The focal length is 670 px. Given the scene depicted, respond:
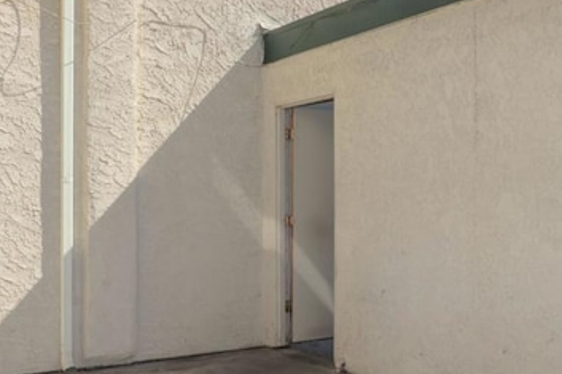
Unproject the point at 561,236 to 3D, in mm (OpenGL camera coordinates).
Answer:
(1798, -319, -4330)

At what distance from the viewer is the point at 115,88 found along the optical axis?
6.37 m

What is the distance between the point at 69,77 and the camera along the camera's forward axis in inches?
245

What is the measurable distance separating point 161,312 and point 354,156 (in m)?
2.49

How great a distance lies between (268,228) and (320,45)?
2036mm

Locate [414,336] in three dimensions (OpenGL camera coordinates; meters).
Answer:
(1.08, -1.21, -5.42)

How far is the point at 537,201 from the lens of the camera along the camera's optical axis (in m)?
4.49

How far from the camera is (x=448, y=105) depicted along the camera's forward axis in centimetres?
516

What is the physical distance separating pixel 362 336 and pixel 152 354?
2.15 meters

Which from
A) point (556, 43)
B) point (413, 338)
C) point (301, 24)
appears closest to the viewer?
point (556, 43)

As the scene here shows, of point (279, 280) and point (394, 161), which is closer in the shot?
point (394, 161)

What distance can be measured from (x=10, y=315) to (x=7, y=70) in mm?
2178

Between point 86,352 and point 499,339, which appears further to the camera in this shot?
point 86,352

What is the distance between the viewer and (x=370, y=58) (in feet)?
19.3

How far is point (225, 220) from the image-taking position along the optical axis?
23.3 feet

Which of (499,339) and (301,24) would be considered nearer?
(499,339)

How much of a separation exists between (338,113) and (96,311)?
292 cm

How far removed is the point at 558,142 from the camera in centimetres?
438

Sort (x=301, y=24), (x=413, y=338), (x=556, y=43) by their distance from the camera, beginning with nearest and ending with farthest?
(x=556, y=43) < (x=413, y=338) < (x=301, y=24)

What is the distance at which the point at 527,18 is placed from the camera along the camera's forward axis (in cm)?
459

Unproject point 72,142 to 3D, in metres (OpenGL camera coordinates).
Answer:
(-1.92, 0.41, -6.22)

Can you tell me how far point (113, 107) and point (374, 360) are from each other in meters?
3.33

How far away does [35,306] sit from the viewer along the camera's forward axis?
6088 millimetres
